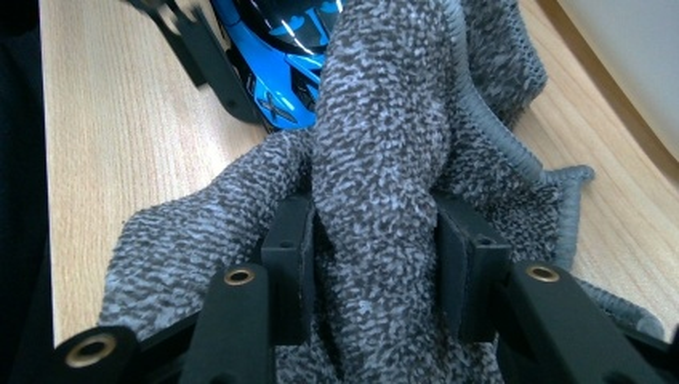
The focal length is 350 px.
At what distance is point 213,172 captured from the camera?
13.3 cm

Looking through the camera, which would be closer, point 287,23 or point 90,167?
point 287,23

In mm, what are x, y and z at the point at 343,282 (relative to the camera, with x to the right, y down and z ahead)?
(1, 20, 76)

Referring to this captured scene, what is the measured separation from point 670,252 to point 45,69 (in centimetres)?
25.7

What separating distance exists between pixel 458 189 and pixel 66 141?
15.8cm

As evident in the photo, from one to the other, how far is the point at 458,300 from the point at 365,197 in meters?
0.028

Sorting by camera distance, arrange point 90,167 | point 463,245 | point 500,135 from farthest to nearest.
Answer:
point 90,167 → point 500,135 → point 463,245

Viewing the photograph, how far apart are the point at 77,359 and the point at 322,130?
5.8 centimetres

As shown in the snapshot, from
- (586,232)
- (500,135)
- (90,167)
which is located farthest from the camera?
(90,167)

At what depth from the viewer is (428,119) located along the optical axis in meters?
0.079

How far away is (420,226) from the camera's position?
76mm

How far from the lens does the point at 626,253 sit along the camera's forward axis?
10.5 centimetres

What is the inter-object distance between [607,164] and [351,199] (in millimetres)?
97

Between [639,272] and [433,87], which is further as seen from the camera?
[639,272]

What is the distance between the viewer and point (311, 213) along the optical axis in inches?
3.27

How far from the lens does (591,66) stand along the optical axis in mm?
131

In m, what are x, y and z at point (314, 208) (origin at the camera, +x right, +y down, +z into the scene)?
(-0.006, 0.004, 0.086)

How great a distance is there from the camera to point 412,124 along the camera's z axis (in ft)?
0.253

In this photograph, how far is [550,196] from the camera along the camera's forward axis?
0.305 feet

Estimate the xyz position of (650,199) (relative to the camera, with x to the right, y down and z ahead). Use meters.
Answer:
(0.100, 0.002, 0.110)

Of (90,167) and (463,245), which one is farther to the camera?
(90,167)

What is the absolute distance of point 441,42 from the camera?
0.077 metres
